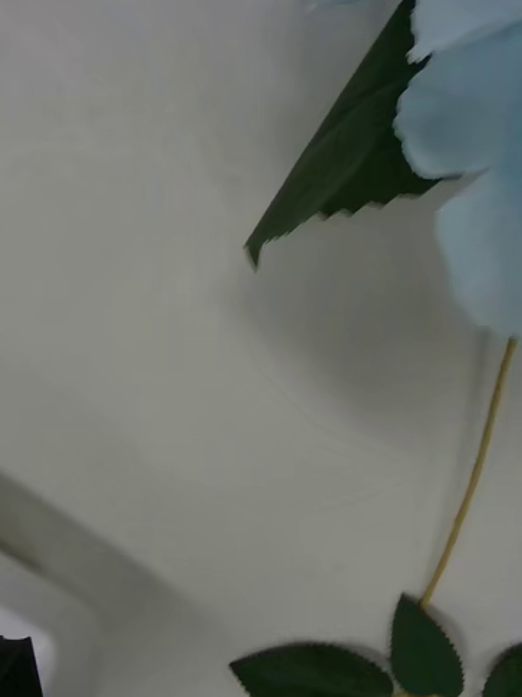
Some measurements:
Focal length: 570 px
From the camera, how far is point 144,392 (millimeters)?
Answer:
That's 215 mm.
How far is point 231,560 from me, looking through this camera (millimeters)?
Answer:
Around 238 mm.
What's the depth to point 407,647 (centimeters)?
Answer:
Somewhere near 24.5 cm.
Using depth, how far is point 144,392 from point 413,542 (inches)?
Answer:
Roughly 5.1 in.
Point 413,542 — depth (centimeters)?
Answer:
23.4 cm, roughly.
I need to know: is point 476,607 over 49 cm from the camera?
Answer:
nope
